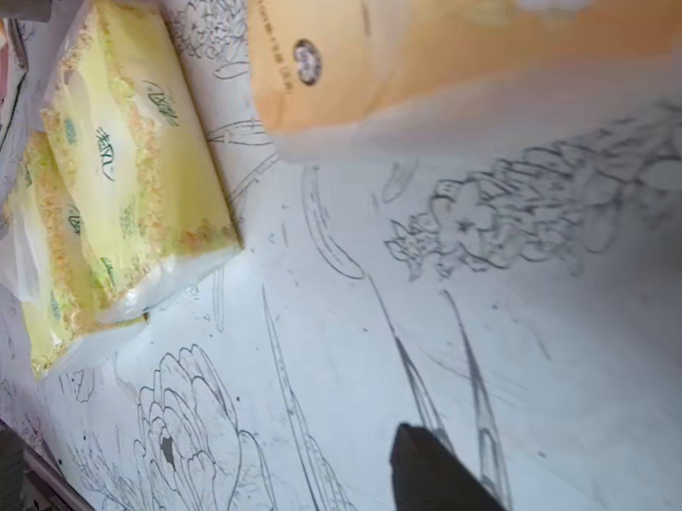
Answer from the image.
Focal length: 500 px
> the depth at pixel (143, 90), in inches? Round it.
8 inches
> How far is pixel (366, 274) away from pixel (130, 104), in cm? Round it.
12 centimeters
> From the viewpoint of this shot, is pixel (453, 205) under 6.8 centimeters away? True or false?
false
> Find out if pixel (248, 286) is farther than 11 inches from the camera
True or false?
false
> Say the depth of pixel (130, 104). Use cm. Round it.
19 centimeters
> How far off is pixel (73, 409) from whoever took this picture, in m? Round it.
0.38 meters
